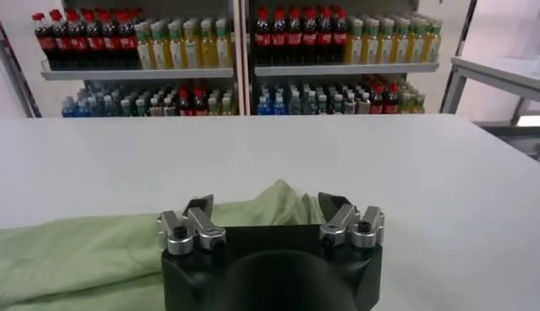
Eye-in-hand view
Is it pixel column 198, row 104 or the white table at column 405, row 160 that's closer to the camera? Answer: Of the two, pixel column 198, row 104 and the white table at column 405, row 160, the one nearest the camera is the white table at column 405, row 160.
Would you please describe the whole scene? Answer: A black gripper with metallic fittings is over a white table, with a light green cloth lying on the table. Behind the table are shelves filled with rows of bottled drinks, some dark with red caps and others yellow. Part of another table is visible at the right.
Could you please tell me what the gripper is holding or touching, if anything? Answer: The gripper's jaws are right by the green cloth and may be touching it, but it isn't clear whether they are gripping it.
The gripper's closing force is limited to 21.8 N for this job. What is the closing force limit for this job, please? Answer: 21.8 N
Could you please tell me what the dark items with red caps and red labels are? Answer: Bottles of a dark drink
